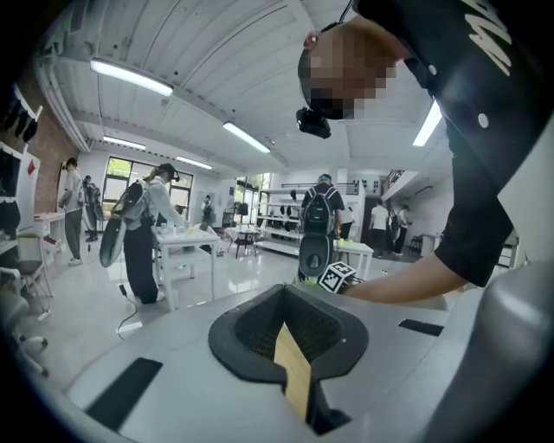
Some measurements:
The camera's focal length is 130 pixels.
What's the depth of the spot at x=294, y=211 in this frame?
3.46 metres

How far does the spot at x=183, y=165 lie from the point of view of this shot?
4.22 metres

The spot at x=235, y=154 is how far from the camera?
3.63 metres

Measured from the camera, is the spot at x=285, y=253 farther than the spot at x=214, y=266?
Yes

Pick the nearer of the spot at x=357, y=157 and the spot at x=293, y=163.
The spot at x=357, y=157

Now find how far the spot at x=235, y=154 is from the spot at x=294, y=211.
2.49 metres

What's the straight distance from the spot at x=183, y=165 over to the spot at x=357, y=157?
6.02 metres

